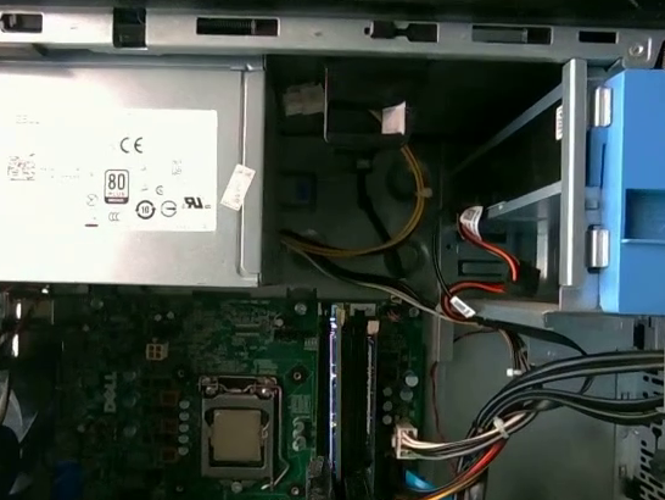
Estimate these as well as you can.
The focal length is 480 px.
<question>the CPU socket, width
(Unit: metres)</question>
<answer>0.047 m.</answer>
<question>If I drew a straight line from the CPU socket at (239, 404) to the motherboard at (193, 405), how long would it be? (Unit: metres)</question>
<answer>0.030 m.</answer>
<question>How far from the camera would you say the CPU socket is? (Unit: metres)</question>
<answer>0.306 m.</answer>
